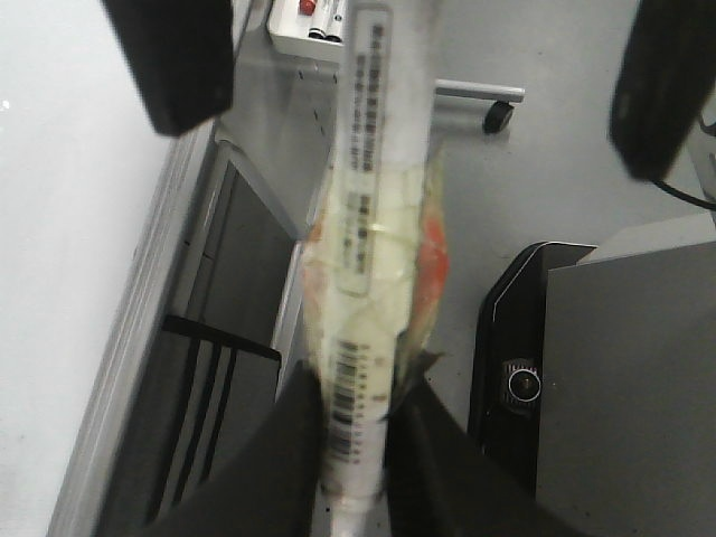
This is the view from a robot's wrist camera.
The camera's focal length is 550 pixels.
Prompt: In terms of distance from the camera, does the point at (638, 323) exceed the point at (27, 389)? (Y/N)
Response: Y

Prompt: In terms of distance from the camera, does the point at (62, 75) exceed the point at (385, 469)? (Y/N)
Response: Y

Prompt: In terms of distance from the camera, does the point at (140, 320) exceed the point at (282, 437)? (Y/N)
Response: Y

